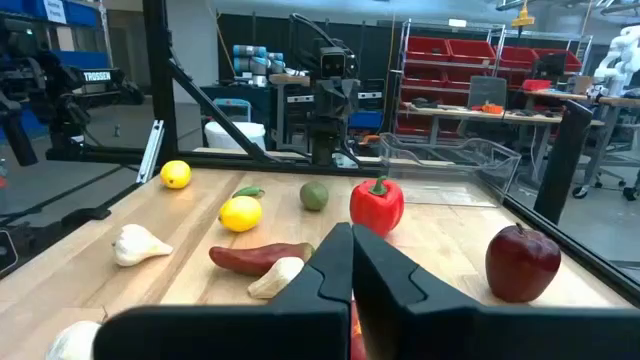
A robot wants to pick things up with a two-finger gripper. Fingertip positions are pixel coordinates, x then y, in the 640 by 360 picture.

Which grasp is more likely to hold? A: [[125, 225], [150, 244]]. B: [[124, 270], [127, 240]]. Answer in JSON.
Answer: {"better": "B", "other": "finger_hits_object"}

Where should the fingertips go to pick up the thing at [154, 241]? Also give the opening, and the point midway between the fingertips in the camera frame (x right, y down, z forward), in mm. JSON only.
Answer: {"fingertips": [[97, 256], [178, 247]], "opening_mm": 89, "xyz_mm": [-226, 87, 397]}

